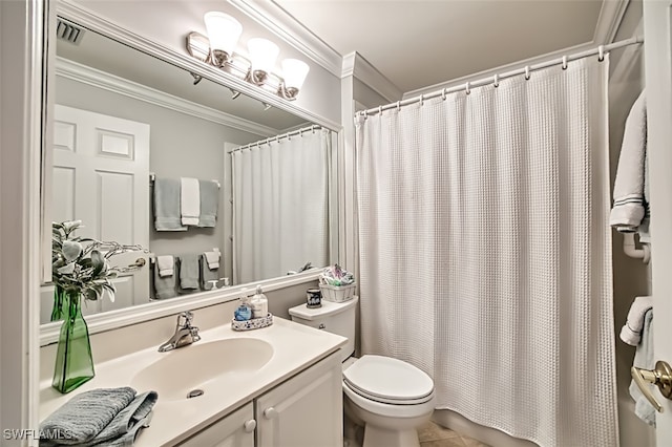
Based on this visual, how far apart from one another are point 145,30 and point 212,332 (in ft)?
3.97

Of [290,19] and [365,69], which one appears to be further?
[365,69]

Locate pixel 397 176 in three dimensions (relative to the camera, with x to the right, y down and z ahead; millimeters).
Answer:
(397, -302, 1828)

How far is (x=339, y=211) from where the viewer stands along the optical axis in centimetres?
203

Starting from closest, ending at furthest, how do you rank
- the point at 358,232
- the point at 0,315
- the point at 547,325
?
the point at 0,315, the point at 547,325, the point at 358,232

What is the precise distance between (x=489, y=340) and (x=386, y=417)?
69cm

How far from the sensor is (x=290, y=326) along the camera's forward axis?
1267 millimetres

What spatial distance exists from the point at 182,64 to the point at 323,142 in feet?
3.14

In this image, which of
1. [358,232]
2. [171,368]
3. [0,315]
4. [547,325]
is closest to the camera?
[0,315]

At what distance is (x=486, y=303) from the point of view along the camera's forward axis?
5.01ft

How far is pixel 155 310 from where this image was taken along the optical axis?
1.07m

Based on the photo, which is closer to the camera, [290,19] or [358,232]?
[290,19]

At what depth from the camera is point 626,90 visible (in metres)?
1.32

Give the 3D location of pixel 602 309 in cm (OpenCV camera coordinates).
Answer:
(119, 38, 126)

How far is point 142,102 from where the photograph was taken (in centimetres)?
110

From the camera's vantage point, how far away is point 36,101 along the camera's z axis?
0.41 metres

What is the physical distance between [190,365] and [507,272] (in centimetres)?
151

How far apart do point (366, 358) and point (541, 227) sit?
1.16 m

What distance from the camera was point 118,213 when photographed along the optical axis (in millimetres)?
1030

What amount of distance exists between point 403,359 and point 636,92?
1.79m

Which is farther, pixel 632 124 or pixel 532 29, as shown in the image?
pixel 532 29

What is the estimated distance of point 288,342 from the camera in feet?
3.61

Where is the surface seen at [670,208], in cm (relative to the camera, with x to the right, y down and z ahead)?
(70, -3, 59)
